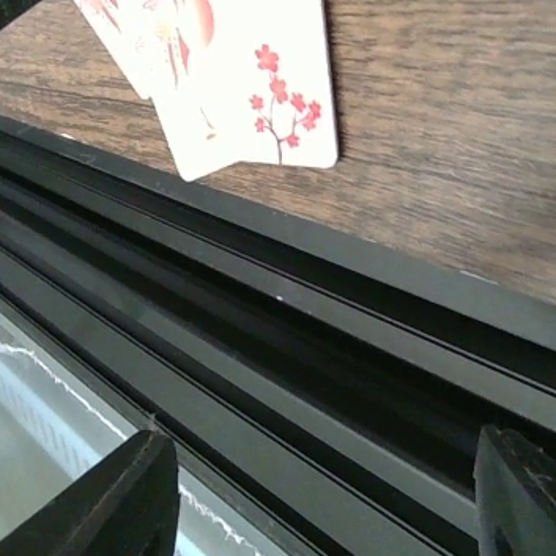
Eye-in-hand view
From the viewpoint of someone standing in front of the camera but facing toward the lens, on which side, left or right, does the white VIP card at column 210, row 18 sit relative to the black frame rail at column 328, row 372?
Right

Nudge the black frame rail at column 328, row 372 a little rightward in the picture: are the white VIP card at column 210, row 18 and the black frame rail at column 328, row 372 then further apart or closer together?
Further apart

